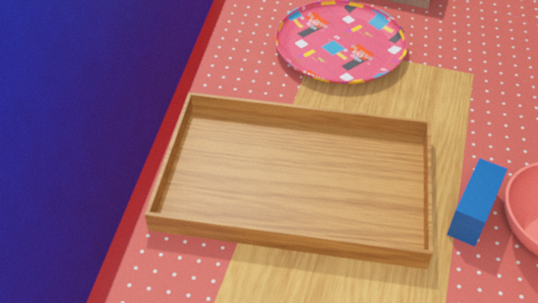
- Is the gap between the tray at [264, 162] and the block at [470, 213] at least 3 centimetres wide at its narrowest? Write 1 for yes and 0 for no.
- 0
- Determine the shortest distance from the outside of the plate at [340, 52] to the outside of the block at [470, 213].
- about 19 centimetres
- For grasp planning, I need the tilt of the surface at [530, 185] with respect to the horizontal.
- about 55 degrees
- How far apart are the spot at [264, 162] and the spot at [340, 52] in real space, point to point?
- about 24 centimetres
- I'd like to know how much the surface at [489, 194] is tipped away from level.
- about 0 degrees
